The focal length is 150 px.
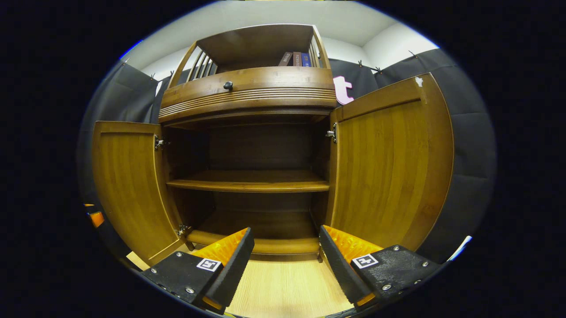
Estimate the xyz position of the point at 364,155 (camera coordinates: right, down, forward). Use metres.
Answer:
(0.148, -0.014, 0.234)

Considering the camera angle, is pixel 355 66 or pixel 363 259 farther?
pixel 355 66

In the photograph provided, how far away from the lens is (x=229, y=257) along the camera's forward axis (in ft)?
0.278

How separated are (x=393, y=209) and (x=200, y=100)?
535 millimetres

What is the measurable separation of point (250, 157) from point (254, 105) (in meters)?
0.444

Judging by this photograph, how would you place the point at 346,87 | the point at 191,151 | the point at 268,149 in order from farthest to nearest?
the point at 346,87
the point at 268,149
the point at 191,151

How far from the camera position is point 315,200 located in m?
0.655

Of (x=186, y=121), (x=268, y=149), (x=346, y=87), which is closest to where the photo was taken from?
(x=186, y=121)

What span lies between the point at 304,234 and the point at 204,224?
0.500 meters

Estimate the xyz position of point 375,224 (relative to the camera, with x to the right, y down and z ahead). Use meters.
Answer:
(0.156, 0.120, 0.185)

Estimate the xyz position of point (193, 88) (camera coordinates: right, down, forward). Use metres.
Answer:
(-0.293, -0.271, 0.328)

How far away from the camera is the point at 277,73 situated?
1.089ft

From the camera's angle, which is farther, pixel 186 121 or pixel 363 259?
pixel 186 121

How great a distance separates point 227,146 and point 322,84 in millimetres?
596

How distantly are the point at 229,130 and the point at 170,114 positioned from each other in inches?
15.53

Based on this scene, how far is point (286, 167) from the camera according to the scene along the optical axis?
30.51 inches

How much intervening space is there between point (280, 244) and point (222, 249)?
1.554 feet

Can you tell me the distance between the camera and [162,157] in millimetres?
376

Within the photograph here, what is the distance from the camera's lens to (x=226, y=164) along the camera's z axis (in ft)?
2.432

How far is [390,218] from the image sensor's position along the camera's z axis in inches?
6.00

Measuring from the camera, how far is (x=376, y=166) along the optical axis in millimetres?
200

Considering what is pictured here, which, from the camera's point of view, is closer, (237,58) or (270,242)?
(270,242)

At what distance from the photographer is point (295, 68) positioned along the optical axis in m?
0.331
